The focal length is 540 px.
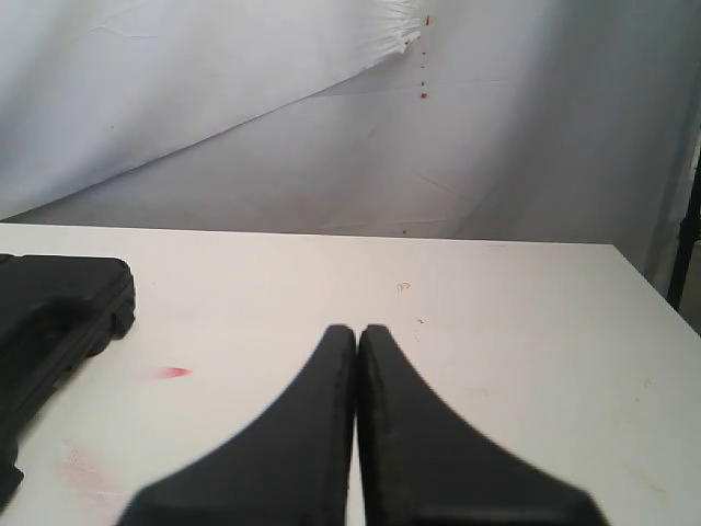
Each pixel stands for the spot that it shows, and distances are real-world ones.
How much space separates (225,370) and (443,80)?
65.5cm

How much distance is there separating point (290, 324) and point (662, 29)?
786 millimetres

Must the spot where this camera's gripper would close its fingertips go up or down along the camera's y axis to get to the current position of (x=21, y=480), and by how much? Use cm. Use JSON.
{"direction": "down", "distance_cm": 11.9}

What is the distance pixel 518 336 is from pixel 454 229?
1.735 feet

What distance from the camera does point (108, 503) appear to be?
34.0 cm

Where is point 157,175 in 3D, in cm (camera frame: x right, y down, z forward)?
(-35.3, -12.0, 99.5)

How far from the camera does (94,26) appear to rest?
2.938ft

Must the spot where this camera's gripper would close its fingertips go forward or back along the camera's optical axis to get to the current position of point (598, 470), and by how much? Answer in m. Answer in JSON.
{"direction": "forward", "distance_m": 0.249}

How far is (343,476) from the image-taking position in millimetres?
60

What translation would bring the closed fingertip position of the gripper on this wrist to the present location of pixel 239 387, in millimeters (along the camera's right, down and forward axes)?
(-91, 85, 319)

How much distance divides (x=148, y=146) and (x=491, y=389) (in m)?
0.77

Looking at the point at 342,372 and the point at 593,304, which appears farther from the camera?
the point at 593,304

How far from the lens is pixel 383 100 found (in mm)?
934

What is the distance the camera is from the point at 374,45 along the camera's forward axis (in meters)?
0.90

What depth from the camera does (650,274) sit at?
1060mm

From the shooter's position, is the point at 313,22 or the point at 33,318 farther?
the point at 313,22

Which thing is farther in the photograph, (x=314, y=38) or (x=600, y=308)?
(x=314, y=38)

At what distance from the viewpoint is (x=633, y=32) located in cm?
88.1

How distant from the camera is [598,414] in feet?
1.37

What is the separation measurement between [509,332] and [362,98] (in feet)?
1.81

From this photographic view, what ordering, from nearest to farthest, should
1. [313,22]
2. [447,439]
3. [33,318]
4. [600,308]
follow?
[447,439] → [33,318] → [600,308] → [313,22]

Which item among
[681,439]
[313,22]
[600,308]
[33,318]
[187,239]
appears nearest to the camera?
[681,439]

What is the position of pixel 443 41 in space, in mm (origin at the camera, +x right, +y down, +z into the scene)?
(154, -331, 896)

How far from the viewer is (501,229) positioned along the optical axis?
1.02 meters

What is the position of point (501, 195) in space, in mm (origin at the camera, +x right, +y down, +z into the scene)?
(279, -85, 997)

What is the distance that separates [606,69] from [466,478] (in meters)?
0.99

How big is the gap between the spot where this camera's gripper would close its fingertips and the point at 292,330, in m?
0.40
